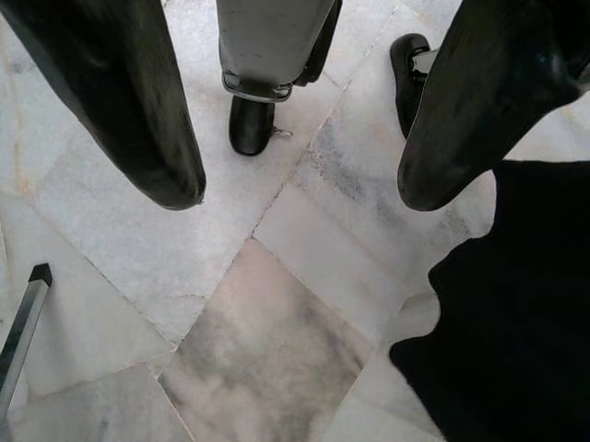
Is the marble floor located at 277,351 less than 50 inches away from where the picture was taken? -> Yes
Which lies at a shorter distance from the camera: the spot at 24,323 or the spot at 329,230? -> The spot at 24,323
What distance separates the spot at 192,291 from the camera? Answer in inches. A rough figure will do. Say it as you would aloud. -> Twenty-five inches
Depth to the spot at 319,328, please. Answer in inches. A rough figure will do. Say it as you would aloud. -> Twenty-seven inches
